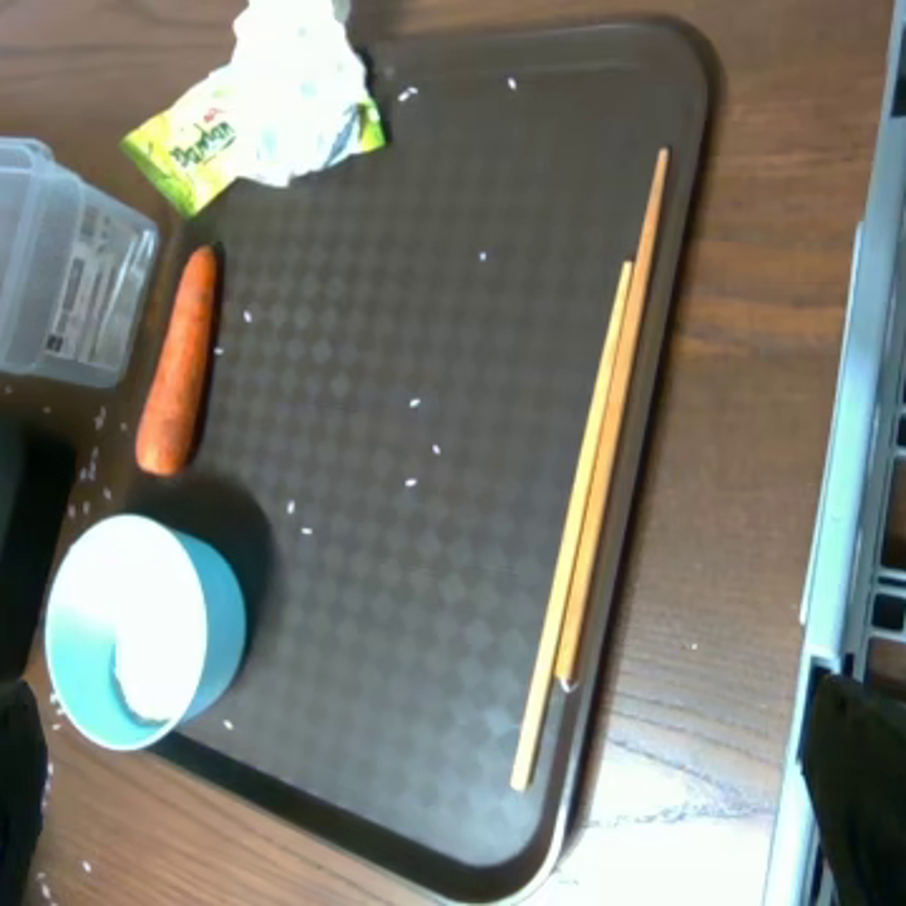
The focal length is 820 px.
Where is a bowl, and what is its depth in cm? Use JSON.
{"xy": [144, 587], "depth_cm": 46.0}
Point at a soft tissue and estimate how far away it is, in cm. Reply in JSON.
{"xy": [278, 114], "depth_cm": 42.3}
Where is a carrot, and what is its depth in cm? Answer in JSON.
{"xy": [167, 431], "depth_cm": 46.0}
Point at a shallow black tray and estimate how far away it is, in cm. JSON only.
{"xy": [424, 265], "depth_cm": 42.2}
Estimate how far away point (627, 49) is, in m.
0.38
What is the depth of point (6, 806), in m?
0.09
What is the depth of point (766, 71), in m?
0.35
